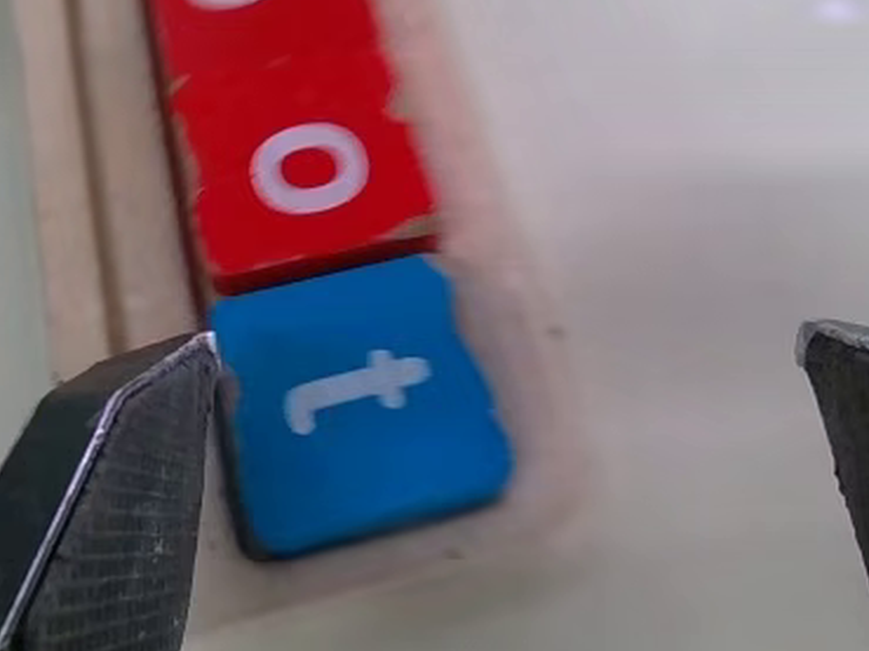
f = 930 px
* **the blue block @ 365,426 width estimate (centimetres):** 3.1
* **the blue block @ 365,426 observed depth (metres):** 0.109
